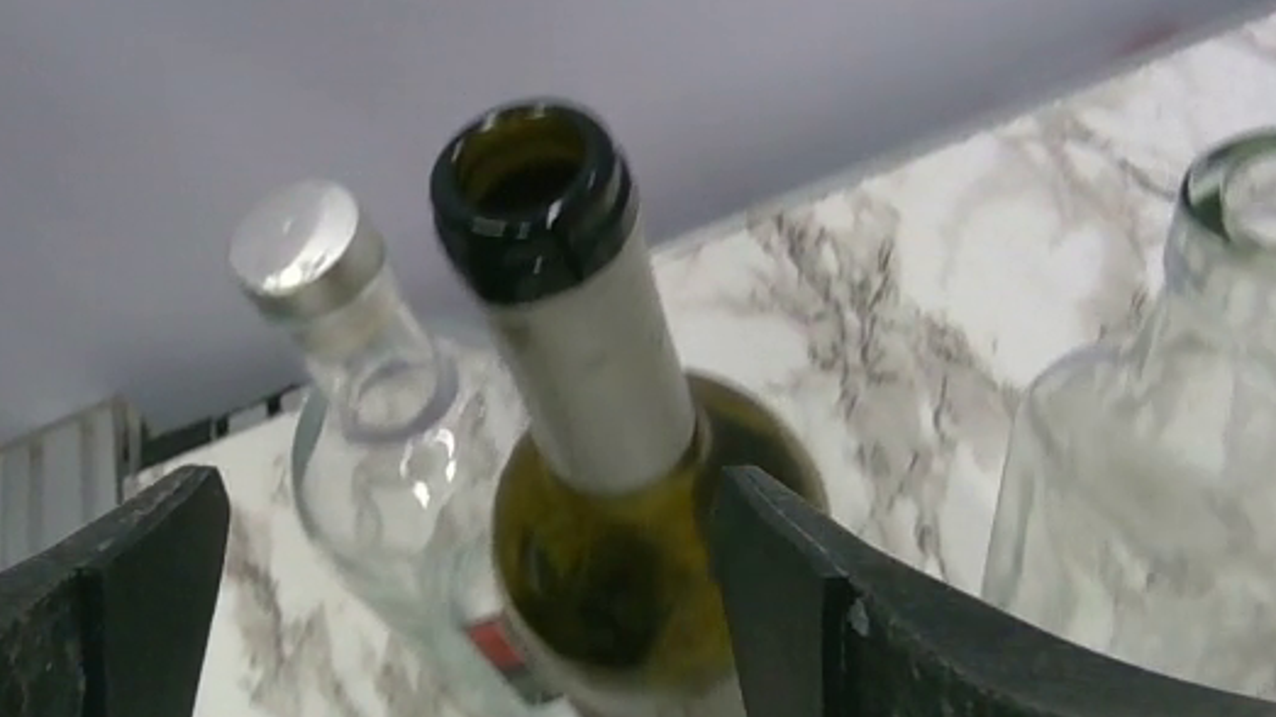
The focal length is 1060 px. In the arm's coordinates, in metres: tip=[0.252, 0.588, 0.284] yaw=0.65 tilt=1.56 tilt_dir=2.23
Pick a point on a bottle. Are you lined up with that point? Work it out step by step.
Bottle: at (638, 428)
Spot straight below the gripper: (592, 708)
Gap right in the picture ≈ 0.021 m
Gap up in the picture ≈ 0.021 m
Picture right, in the arm's axes = (cos(yaw), sin(yaw)) = (cos(0.65), sin(0.65)) = (0.796, 0.605)
Picture up, in the arm's axes = (-sin(yaw), cos(yaw)) = (-0.605, 0.796)
Move = gap right × picture right + gap up × picture up = 0.021 × (0.796, 0.605) + 0.021 × (-0.605, 0.796) = (0.004, 0.029) m
Goal = tip + move = (0.252, 0.588) + (0.004, 0.029) = (0.256, 0.617) m
Distance to move = √(0.004² + 0.029²) = 0.029 m
Lined up (within 0.02 m)? 0.029 ≥ 0.02, so no
